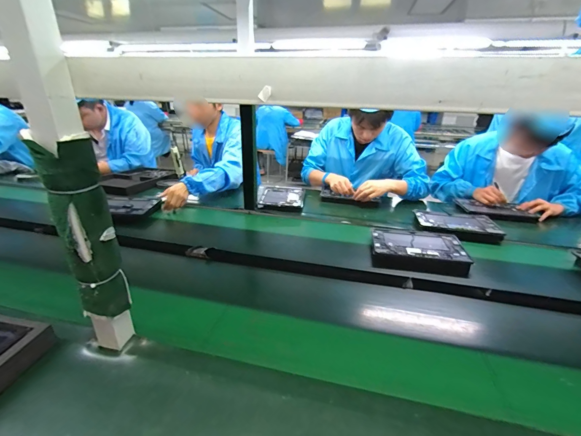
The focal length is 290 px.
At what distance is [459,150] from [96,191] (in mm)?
1380

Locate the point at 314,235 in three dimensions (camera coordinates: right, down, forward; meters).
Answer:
(0.080, 0.060, 0.979)

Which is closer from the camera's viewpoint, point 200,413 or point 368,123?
point 200,413

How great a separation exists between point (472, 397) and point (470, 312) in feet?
0.809

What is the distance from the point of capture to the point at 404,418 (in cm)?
41.3

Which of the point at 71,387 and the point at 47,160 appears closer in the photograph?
the point at 47,160

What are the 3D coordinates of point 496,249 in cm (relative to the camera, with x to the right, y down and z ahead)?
(63.9, 9.9, 90.2)

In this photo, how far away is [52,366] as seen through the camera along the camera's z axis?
47.4 centimetres

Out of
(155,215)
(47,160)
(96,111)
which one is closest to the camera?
(47,160)

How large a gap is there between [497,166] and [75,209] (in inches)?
56.72

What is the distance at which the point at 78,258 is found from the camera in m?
0.422

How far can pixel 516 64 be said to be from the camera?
0.260 metres

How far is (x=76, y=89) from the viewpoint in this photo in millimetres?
361

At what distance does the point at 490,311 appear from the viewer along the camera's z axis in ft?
2.117

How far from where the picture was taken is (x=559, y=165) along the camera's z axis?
1.161 m

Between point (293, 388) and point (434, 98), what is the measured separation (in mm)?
440

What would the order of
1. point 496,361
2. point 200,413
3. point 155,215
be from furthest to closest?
point 155,215 > point 496,361 > point 200,413

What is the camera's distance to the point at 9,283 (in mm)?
728

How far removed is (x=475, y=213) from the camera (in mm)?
1087

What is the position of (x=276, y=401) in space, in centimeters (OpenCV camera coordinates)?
(-2.0, 27.4, 43.4)

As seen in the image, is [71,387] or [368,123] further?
[368,123]

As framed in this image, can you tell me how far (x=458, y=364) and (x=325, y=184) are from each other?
36.56 inches

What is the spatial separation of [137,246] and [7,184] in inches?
40.13
